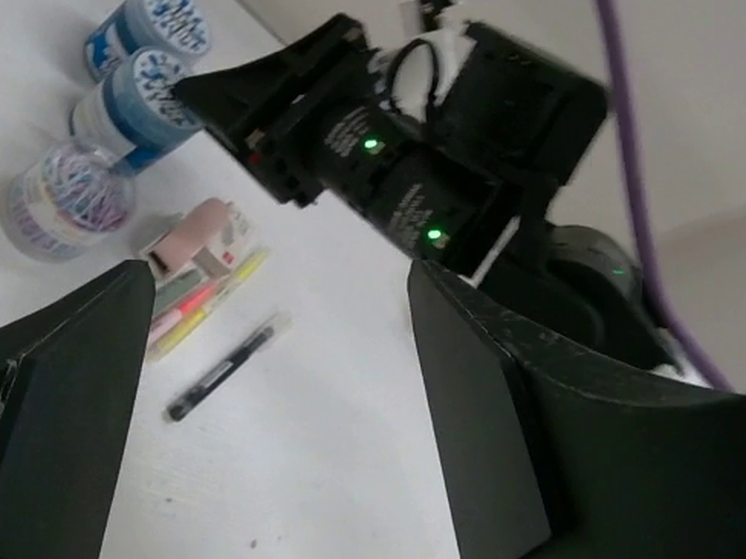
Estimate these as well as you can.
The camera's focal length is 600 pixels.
Give the horizontal offset in the image from the fingertips to the yellow pen at pixel (259, 255). In millimetres, please. -> 29 mm to the left
Give the horizontal offset in the image from the fingertips to the blue cylinder at pixel (133, 115). In millimetres, please. -> 99 mm to the left
What's the remaining forward stroke to the yellow pen at pixel (259, 255)? In millimetres, please. -> about 196 mm
how far away is the blue cylinder at pixel (133, 115) from the camera in this shot
In millimetres, please. -> about 373 mm
